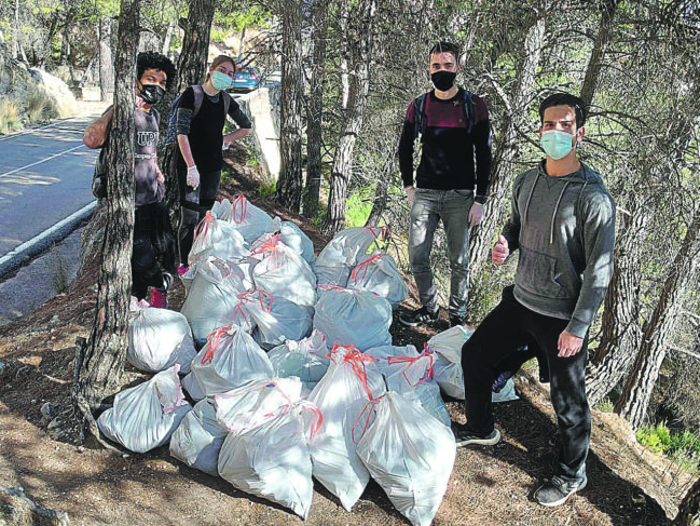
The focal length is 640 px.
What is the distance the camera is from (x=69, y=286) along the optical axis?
5982 millimetres

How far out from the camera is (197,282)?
4204 mm

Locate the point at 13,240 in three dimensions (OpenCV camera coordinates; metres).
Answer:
(-3.98, -0.27, 7.55)

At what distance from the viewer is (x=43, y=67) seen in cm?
2902

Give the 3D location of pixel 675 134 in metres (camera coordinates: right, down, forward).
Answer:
(2.50, -0.99, 4.94)

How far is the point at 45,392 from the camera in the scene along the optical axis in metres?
3.79

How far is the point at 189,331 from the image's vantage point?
3.91 meters

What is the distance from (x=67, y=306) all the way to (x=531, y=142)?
12.4ft

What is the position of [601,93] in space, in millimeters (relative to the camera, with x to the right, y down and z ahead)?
(2796, -1886, 7138)

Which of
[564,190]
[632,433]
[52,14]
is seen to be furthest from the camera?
[52,14]

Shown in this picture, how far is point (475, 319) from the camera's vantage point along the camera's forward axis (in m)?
5.35

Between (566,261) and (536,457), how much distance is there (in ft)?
3.68

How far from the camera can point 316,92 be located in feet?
27.9

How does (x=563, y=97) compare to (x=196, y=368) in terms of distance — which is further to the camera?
(x=196, y=368)

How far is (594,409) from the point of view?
4.46 m

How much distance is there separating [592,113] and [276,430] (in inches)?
119

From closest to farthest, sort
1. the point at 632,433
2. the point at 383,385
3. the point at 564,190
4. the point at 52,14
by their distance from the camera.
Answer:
the point at 564,190 → the point at 383,385 → the point at 632,433 → the point at 52,14

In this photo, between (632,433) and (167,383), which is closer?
(167,383)

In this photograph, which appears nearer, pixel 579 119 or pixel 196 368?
pixel 579 119

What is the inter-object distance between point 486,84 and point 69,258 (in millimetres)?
4885

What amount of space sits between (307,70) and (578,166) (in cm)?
761

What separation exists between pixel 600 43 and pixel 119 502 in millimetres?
4033

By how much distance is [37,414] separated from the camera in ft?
11.7
